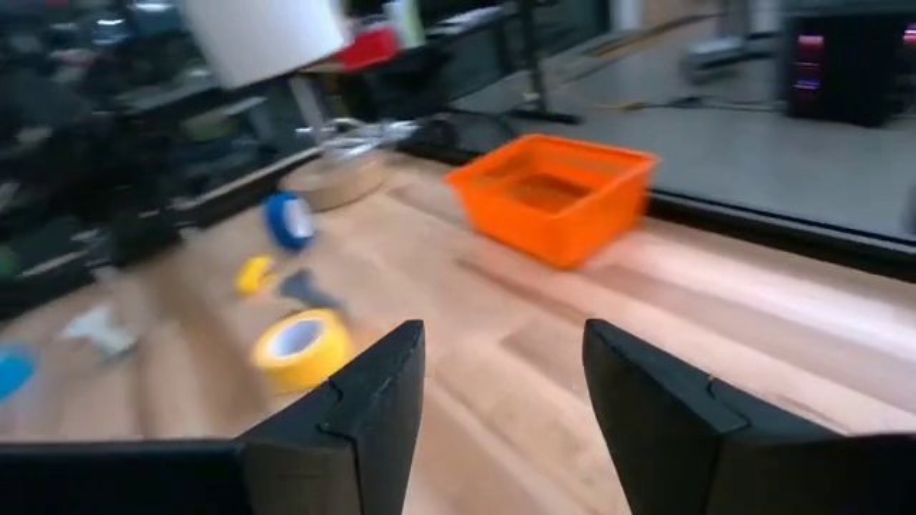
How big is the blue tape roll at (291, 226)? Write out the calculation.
Actual span ≈ 6.5 cm
Edges: (276, 193), (303, 248)
Span in pixels = √((303 - 276)² + (248 - 193)²) = 61 px
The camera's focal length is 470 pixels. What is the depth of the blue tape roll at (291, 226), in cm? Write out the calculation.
Distance = focal length · actual span / span in pixels = 470 · 6.5 / 61 = 50.1 cm
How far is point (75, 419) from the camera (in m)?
0.35
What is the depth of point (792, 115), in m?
2.39
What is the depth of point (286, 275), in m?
0.47
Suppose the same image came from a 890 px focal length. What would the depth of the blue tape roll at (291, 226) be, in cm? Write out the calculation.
Distance = focal length · actual span / span in pixels = 890 · 6.5 / 61 = 94.8 cm
